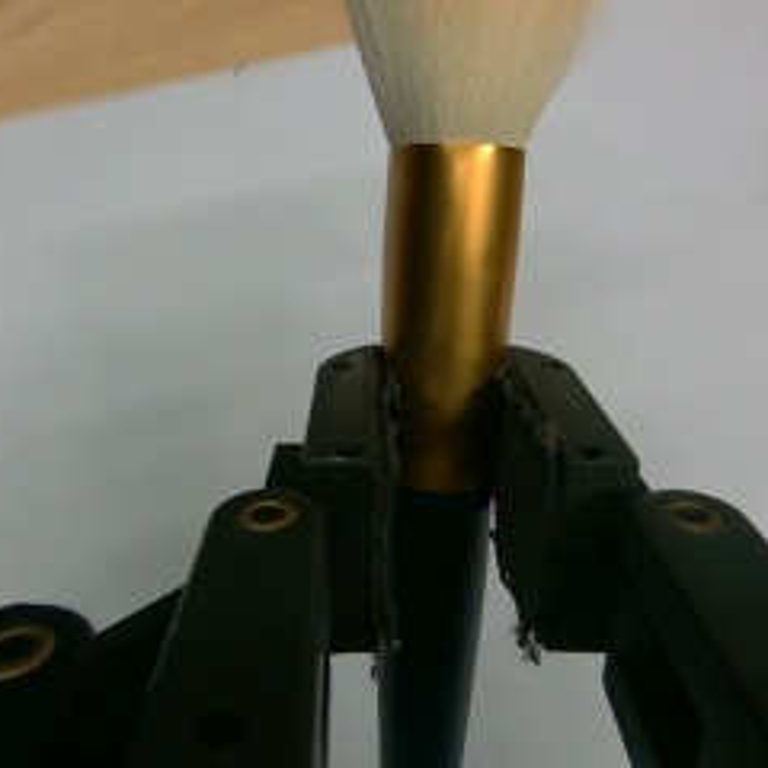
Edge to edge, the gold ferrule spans 0.6 inches.
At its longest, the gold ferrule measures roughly 1.6 inches.
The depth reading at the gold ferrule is 3.0 inches.
